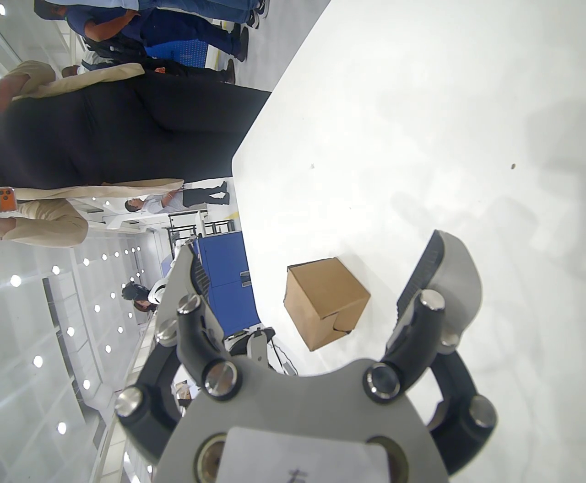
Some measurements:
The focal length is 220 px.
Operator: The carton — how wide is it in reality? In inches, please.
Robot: Something like 4.2 inches.
